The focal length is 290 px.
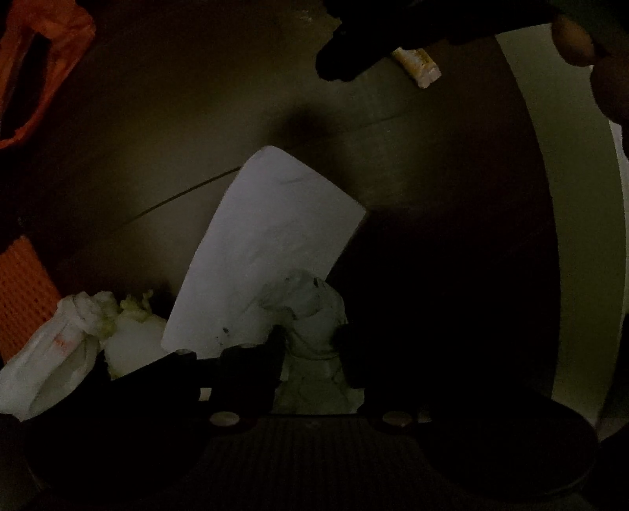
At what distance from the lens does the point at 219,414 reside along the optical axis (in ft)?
0.199

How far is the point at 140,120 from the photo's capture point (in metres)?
0.140

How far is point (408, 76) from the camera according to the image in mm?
169

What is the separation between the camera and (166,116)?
14.3 cm

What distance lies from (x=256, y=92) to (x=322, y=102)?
4.1 centimetres

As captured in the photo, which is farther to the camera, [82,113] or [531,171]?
[531,171]

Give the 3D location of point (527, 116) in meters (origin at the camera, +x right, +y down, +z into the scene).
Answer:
(0.218, -0.150, 0.196)

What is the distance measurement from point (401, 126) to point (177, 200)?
154 mm

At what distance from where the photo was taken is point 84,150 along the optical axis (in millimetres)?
135

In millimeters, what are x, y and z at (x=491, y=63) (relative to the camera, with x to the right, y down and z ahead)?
(171, -189, 178)

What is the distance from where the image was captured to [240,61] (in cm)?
14.4

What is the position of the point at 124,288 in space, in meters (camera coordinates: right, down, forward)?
(-0.116, 0.013, 0.159)

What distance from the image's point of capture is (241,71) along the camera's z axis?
0.479ft

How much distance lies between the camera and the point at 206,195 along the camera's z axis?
0.520 ft

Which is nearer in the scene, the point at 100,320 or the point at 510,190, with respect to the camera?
the point at 100,320

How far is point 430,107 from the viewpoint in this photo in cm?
17.8

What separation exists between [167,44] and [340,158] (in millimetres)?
141

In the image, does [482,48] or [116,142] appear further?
[482,48]

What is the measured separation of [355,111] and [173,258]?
14.7 centimetres

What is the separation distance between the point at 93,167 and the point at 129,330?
104 mm

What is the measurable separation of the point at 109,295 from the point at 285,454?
15.4 centimetres
